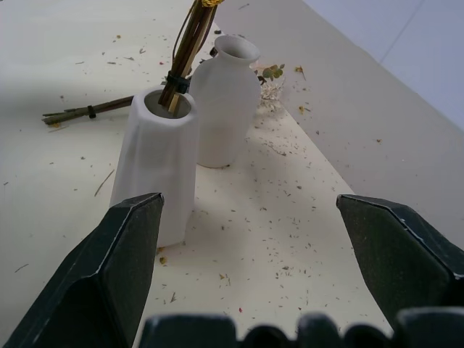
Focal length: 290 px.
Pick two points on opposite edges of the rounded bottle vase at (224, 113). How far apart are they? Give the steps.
Actual size ≈ 14.7 cm
Endpoints: (224, 35), (224, 166)
Size in pixels = 166 - 35 = 131 px
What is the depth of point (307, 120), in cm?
48.3
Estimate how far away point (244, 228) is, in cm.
31.2
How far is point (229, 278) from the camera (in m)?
0.270
